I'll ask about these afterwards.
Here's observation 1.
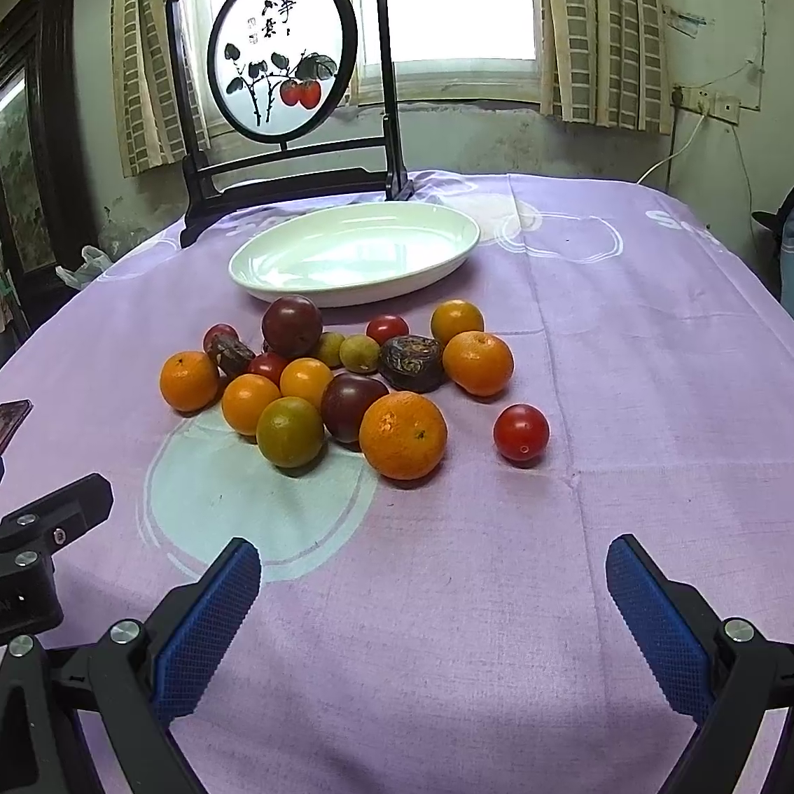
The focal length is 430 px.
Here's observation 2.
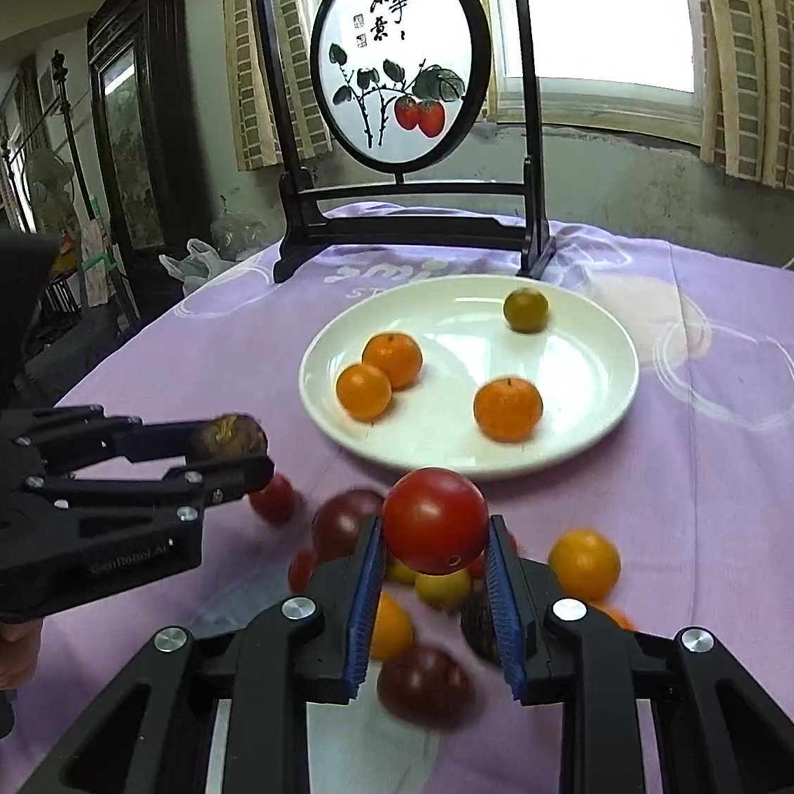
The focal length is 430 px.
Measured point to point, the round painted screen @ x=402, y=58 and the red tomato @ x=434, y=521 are 493 mm apart.
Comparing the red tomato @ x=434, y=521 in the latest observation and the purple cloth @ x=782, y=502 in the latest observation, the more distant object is the purple cloth.
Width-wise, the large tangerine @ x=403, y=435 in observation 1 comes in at 45 mm.
